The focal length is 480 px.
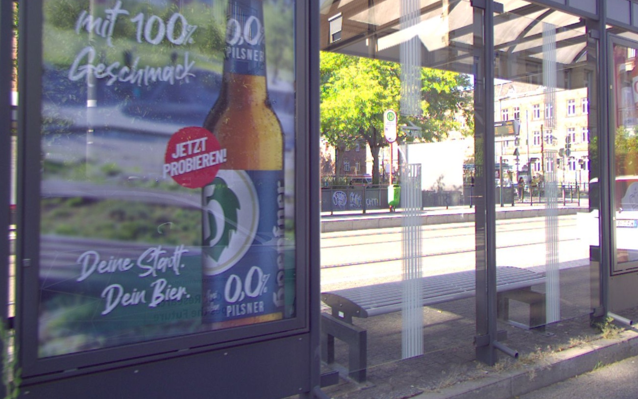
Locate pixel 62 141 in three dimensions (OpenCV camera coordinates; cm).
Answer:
(-101, -22, 182)

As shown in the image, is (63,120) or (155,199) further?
(155,199)

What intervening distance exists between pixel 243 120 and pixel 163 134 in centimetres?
39

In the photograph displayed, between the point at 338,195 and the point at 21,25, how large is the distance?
50.1ft

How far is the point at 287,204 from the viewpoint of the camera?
2384mm

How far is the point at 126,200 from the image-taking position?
1.97 m

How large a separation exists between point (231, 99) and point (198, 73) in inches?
7.5

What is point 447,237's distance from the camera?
38.3 ft

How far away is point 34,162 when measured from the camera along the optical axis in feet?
5.72

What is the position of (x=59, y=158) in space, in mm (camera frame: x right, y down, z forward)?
(-1034, -155, 1837)

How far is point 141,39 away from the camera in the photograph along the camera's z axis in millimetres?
1980

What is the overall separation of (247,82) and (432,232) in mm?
11023

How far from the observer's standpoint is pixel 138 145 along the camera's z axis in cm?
202

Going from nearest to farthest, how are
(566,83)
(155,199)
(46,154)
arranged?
1. (46,154)
2. (155,199)
3. (566,83)

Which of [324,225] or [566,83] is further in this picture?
[324,225]

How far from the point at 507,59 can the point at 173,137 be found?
5386mm

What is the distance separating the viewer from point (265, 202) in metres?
2.33

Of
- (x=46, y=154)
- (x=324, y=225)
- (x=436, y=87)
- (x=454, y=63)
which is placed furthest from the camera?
(x=436, y=87)

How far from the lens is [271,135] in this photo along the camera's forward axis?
7.74ft

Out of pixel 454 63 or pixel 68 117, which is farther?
pixel 454 63

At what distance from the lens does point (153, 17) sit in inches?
78.3

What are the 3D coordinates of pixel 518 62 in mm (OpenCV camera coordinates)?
(2602, -1727, 6453)

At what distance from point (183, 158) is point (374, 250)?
782 centimetres
